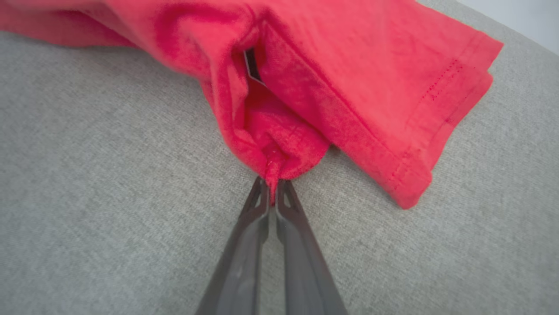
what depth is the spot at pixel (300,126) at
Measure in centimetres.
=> I'd say 9.6 centimetres.
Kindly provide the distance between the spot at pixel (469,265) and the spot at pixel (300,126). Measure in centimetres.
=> Roughly 9.9 centimetres in a straight line.
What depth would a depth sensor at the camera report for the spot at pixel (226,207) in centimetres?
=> Close to 9.6 centimetres.
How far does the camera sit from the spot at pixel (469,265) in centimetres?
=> It's roughly 9.3 centimetres from the lens.
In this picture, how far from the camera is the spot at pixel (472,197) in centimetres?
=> Roughly 10.5 centimetres.
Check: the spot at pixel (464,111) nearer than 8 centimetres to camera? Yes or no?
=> no
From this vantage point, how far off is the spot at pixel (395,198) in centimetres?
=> About 9.5 centimetres from the camera.
